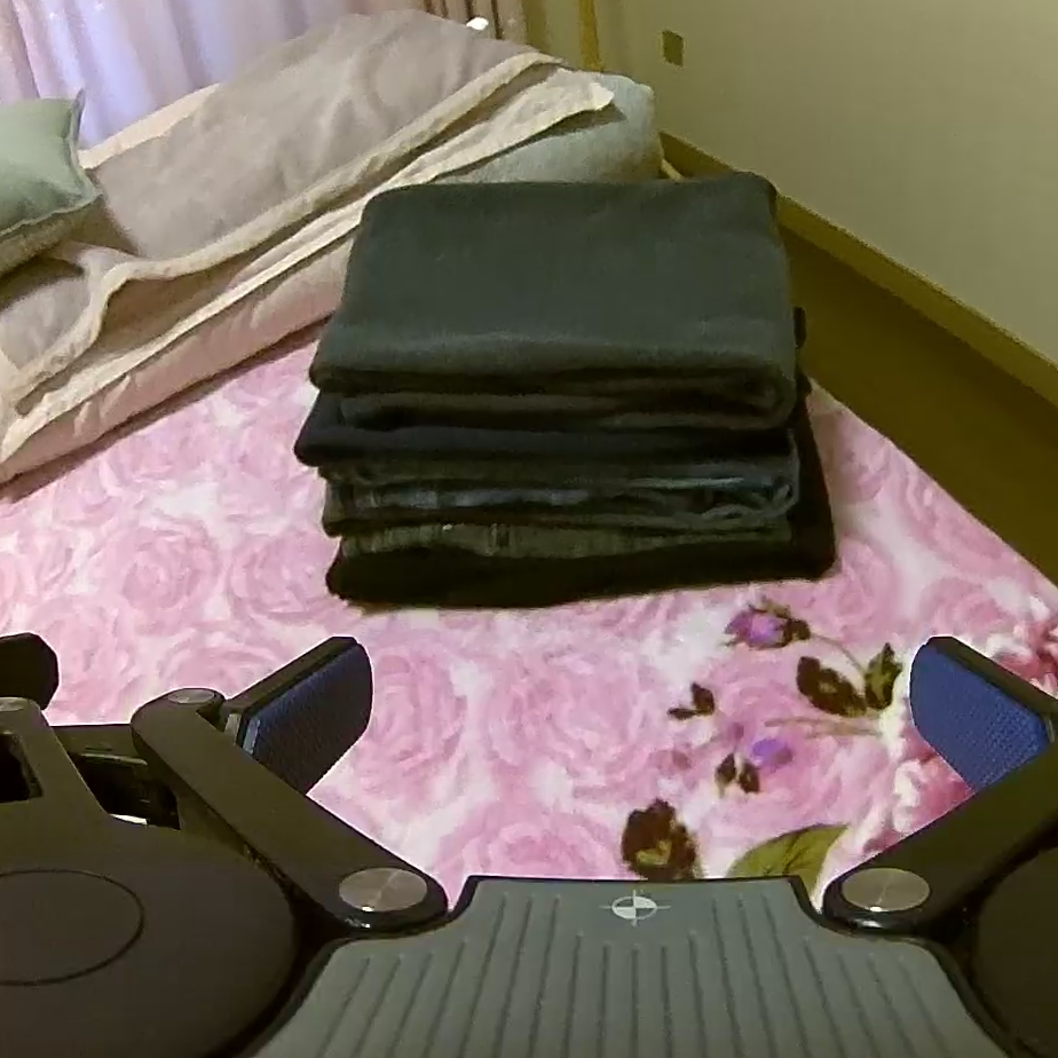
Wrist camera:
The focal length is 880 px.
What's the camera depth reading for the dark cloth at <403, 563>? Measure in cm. 58.7 centimetres
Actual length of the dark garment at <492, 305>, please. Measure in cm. 29.1 centimetres
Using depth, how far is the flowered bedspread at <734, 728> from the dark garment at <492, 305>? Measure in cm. 29.8 centimetres
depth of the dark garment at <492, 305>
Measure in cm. 54.0 centimetres
